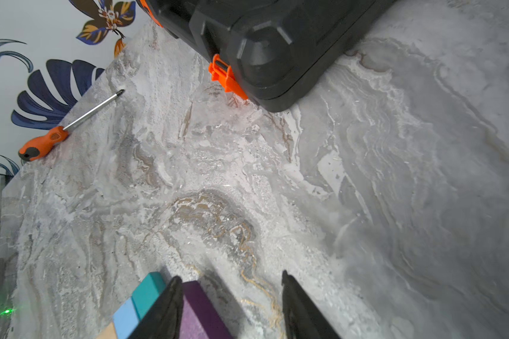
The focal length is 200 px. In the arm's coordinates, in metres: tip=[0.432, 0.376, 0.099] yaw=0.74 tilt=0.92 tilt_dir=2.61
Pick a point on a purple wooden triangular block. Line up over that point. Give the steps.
Purple wooden triangular block: at (205, 337)
Going straight down, the gripper lands at: (270, 278)
Gap right in the picture ≈ -0.051 m
Gap up in the picture ≈ -0.038 m
Picture right, in the arm's axes = (cos(yaw), sin(yaw)) = (cos(0.74), sin(0.74)) = (0.738, 0.674)
Picture up, in the arm's axes = (-sin(yaw), cos(yaw)) = (-0.674, 0.738)
Move = gap right * picture right + gap up * picture up = -0.051 * (0.738, 0.674) + (-0.038) * (-0.674, 0.738) = (-0.012, -0.062) m
New position = tip + move = (0.432, 0.376) + (-0.012, -0.062) = (0.420, 0.314) m
Length of the move = sqrt((-0.012)^2 + (-0.062)^2) = 0.063 m
Lined up before moving (within 0.02 m)? 0.063 >= 0.02, so no
